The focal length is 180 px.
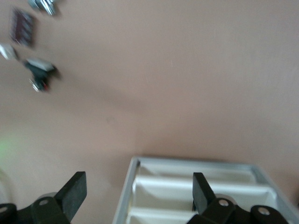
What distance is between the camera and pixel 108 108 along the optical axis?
0.407m

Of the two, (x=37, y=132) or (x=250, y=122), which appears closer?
(x=250, y=122)

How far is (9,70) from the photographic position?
405 mm

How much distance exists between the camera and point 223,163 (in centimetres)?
41.4

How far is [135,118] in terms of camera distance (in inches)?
16.02

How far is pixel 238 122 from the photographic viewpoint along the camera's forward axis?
384 millimetres

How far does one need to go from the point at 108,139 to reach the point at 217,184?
25.6 cm

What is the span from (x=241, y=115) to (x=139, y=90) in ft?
0.724

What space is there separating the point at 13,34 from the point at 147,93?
28.9 cm

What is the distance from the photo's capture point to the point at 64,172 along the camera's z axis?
0.480 meters

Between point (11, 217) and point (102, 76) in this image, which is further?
point (102, 76)

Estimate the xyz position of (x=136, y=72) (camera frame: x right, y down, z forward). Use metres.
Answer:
(-0.031, -0.085, 0.374)

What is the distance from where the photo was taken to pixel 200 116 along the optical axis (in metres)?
0.389

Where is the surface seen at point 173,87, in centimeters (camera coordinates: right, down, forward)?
(4.6, -5.6, 37.5)

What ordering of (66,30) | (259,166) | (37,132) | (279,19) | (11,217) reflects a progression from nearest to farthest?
(11,217) → (279,19) → (66,30) → (259,166) → (37,132)

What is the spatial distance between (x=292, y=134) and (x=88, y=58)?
455 millimetres

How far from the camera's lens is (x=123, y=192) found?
0.324 metres
